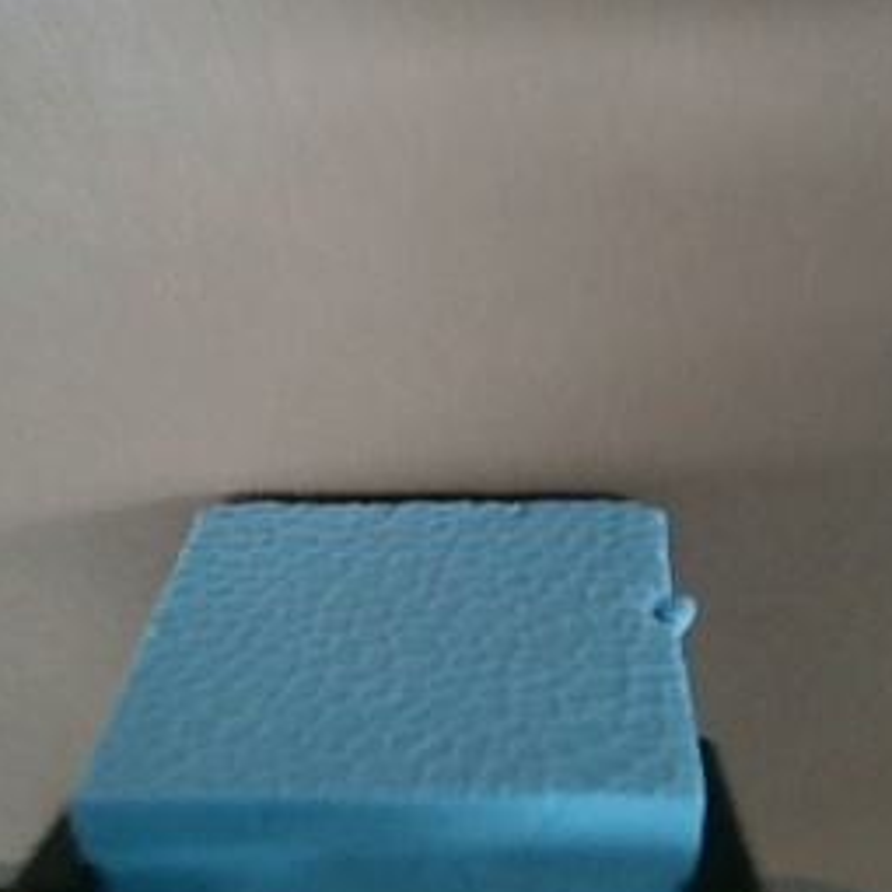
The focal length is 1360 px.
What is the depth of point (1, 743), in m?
0.183
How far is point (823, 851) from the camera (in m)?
0.183
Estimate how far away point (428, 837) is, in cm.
12.5
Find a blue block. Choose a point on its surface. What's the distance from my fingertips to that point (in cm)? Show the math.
Where the fingertips would meet: pixel (412, 856), depth ≈ 16.4 cm
Blue block: pixel (390, 802), depth ≈ 12.5 cm
Ahead = object depth - fingertip depth = 12.5 - 16.4 = -3.9 cm
Right of the fingertips ≈ 0.0 cm
Down from the fingertips ≈ -2.0 cm
Total distance = √(ahead² + right² + down²) = √((-3.9)² + 0.0² + (-2.0)²) = 4.4 cm
